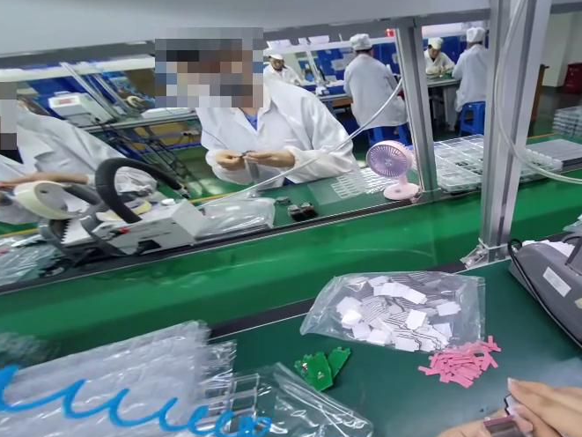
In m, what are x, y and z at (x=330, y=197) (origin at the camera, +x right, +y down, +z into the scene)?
(0.117, -0.094, 0.962)

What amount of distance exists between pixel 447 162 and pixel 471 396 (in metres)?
0.888

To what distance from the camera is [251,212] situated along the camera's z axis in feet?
3.209

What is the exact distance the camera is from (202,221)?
96.5cm

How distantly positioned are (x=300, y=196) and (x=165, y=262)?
45.3 centimetres

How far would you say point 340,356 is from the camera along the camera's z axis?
397 millimetres

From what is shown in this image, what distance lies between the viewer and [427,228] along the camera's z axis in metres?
0.828

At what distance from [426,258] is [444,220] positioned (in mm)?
215

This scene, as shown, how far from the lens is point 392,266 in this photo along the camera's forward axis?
2.910 feet

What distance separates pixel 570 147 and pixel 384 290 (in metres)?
1.002

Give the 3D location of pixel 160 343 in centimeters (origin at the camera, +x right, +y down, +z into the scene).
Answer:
(-17.6, 24.2, 49.8)

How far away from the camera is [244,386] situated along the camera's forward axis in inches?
16.79

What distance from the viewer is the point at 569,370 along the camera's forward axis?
221 mm

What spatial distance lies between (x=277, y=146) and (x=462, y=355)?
41.47 inches

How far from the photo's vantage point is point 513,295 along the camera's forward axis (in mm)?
354

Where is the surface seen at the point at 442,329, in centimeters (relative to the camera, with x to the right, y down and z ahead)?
(19.9, 21.4, 34.5)

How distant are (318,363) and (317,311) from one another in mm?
98

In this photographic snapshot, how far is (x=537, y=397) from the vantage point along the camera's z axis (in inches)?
5.36
